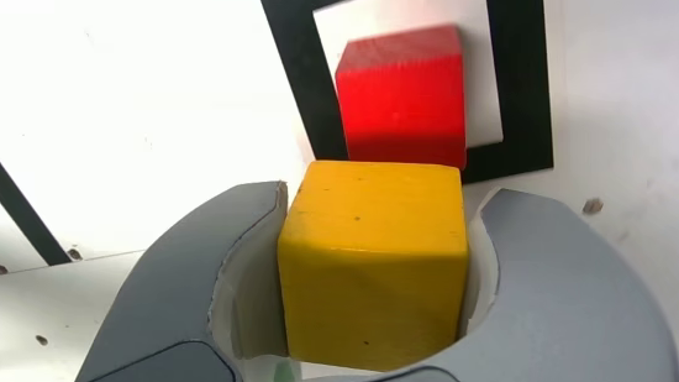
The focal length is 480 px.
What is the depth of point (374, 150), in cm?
17.0
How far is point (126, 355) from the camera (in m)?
0.075
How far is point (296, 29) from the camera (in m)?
0.190
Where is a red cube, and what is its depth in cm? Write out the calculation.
Location: (399, 83)
Opposite edges: (339, 101), (464, 95)
Size in the image = sqrt((464 - 339)^2 + (101 - 95)^2) = 125 px
Real size ≈ 4.0 cm
Depth = focal length * real size / size in the image = 480 * 4.0 / 125 = 15.4 cm
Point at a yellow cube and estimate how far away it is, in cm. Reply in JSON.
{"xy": [374, 296], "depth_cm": 10.4}
